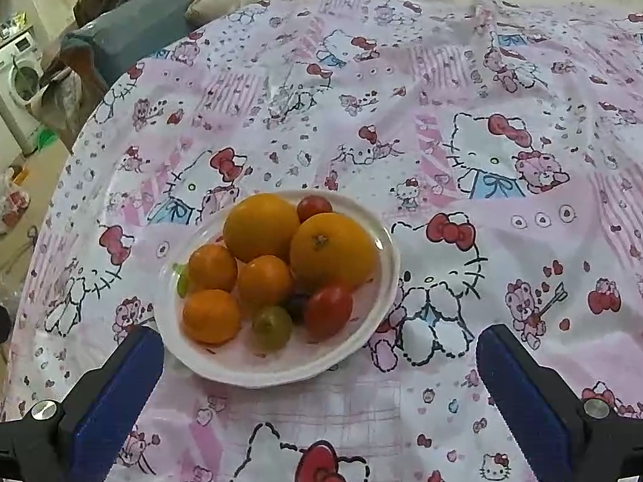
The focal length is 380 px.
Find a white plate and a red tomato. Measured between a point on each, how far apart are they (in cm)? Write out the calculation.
White plate: pixel (233, 363), depth: about 25.5 cm
Red tomato: pixel (329, 307), depth: about 25.8 cm
Offset across the image: about 8.0 cm
Depth offset = 25.8 - 25.5 = 0.3 cm
Distance = sqrt(offset across the image^2 + depth offset^2) = sqrt(8.0^2 + 0.3^2) = 8.0 cm
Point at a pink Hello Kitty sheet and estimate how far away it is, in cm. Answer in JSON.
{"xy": [567, 178], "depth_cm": 28.9}
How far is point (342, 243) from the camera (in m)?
0.270
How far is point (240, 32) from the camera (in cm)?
65.9
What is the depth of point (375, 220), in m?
0.314
